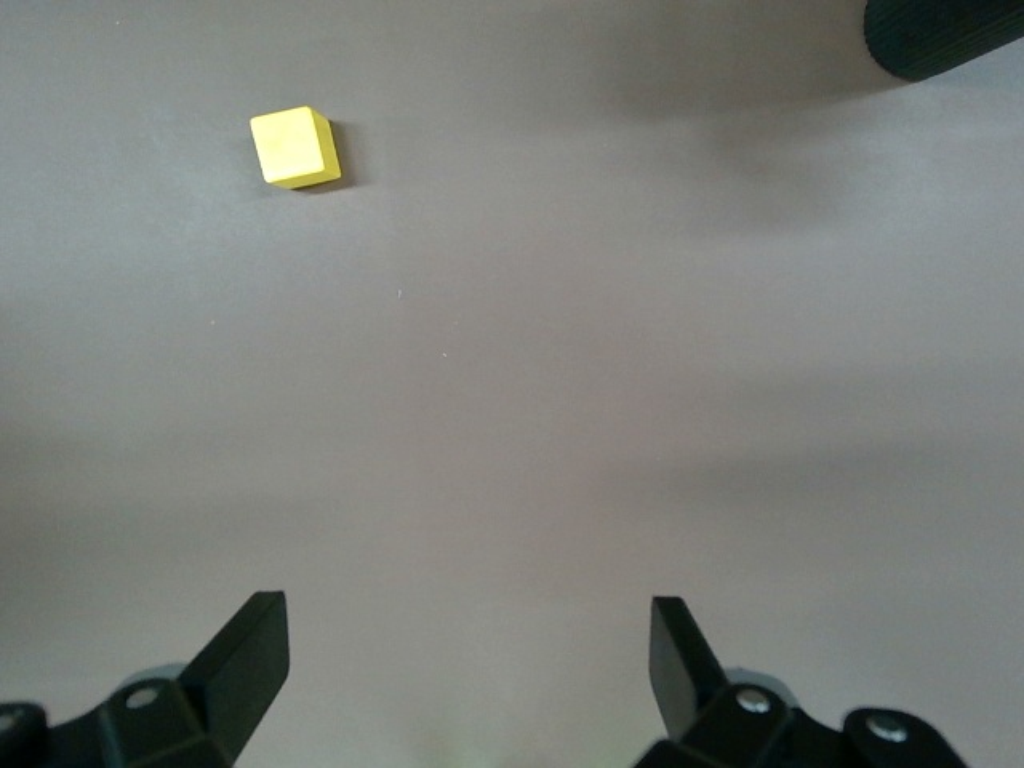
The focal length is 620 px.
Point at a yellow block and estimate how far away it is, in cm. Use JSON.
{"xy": [293, 140], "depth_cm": 47.3}
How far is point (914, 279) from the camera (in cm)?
54.2
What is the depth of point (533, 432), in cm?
57.5
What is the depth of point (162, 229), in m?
0.542
